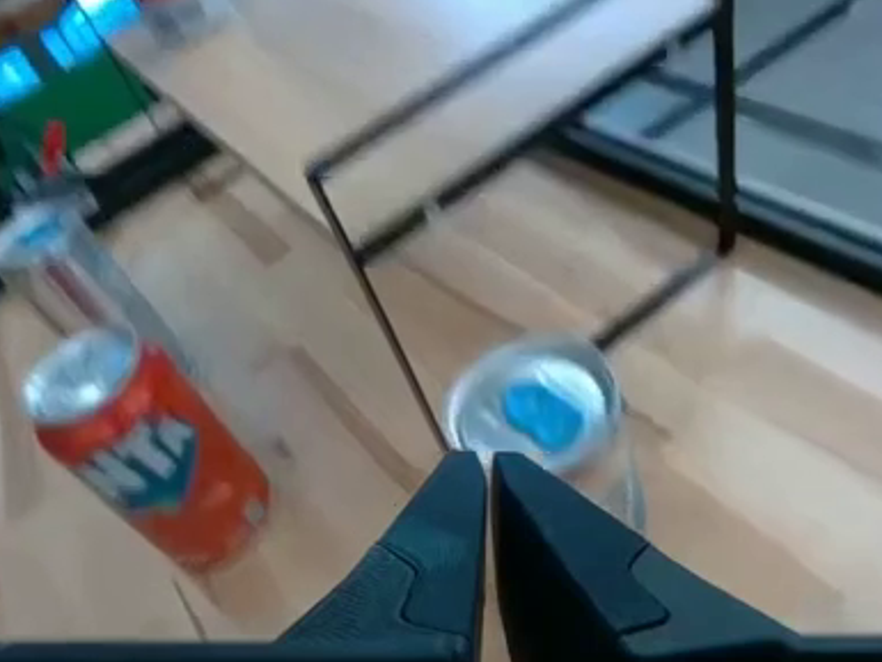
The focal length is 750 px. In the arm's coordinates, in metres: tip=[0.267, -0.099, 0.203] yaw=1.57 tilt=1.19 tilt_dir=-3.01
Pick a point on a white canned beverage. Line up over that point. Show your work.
White canned beverage: pixel (532, 406)
Going straight down, the gripper lands: below the image
Gap right in the image: about -0.004 m
Gap up in the image: about 0.081 m
Image right, in the arm's axes = (cos(yaw), sin(yaw)) = (cos(1.57), sin(1.57)) = (0.001, 1.000)
Image up, in the arm's axes = (-sin(yaw), cos(yaw)) = (-1.000, 0.001)
Move = gap right * image right + gap up * image up = -0.004 * (0.001, 1.000) + 0.081 * (-1.000, 0.001) = (-0.081, -0.004) m
Target = tip + move = (0.267, -0.099) + (-0.081, -0.004) = (0.186, -0.103) m
Length of the move = sqrt((-0.081)^2 + (-0.004)^2) = 0.081 m
Already lined up (within 0.02 m)? 0.081 >= 0.02, so no
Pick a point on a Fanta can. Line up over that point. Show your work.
Fanta can: pixel (129, 427)
Going straight down, the gripper lands: below the image
Gap right in the image: about -0.174 m
Gap up in the image: about 0.139 m
Image right, in the arm's axes = (cos(yaw), sin(yaw)) = (cos(1.57), sin(1.57)) = (0.001, 1.000)
Image up, in the arm's axes = (-sin(yaw), cos(yaw)) = (-1.000, 0.001)
Move = gap right * image right + gap up * image up = -0.174 * (0.001, 1.000) + 0.139 * (-1.000, 0.001) = (-0.139, -0.174) m
Target = tip + move = (0.267, -0.099) + (-0.139, -0.174) = (0.128, -0.273) m
Length of the move = sqrt((-0.139)^2 + (-0.174)^2) = 0.223 m
Already lined up (within 0.02 m)? 0.223 >= 0.02, so no
